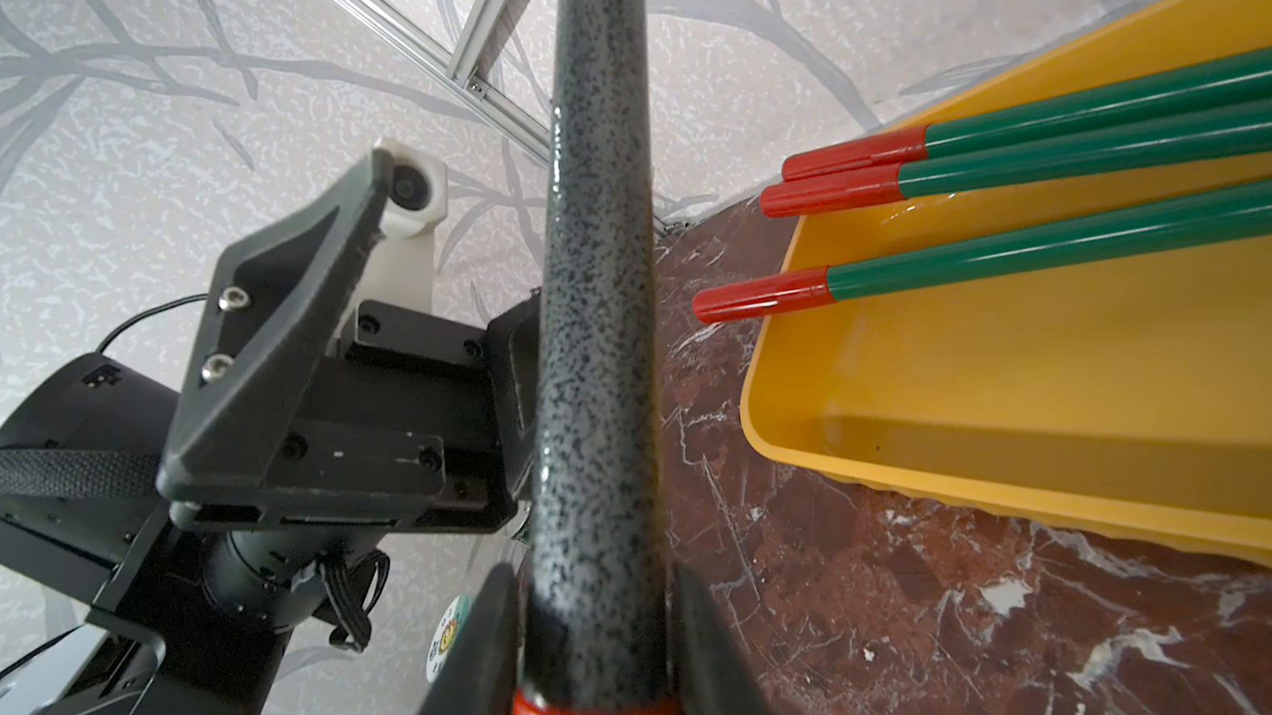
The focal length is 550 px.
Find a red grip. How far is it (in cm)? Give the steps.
Position in the image: (891, 146)
Endpoints: (783, 164), (925, 141)
Size in pixels = sqrt((925 - 783)^2 + (164 - 141)^2) = 144 px
Actual size ≈ 10.1 cm
Distance = focal length * actual size / size in pixels = 550 * 10.1 / 144 = 38.6 cm
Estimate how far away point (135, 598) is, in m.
0.20
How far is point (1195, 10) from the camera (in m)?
0.27
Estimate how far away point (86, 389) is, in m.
0.19
